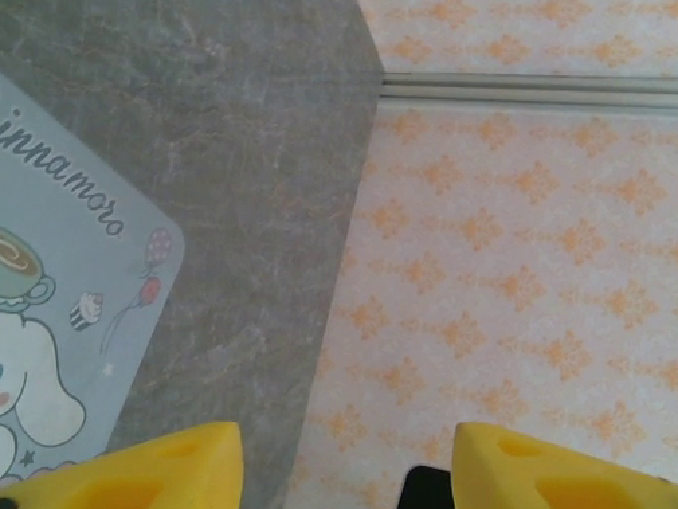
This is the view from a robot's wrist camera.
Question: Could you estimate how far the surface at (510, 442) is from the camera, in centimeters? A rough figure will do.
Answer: About 8 cm.

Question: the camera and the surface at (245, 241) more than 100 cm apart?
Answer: No.

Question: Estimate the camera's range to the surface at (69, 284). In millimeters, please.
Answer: Roughly 190 mm.

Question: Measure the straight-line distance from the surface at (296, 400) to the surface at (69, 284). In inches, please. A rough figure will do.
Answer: Close to 17 in.

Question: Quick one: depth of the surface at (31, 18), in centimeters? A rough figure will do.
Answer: About 24 cm from the camera.

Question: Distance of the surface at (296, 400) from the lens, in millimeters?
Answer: It's about 599 mm away.

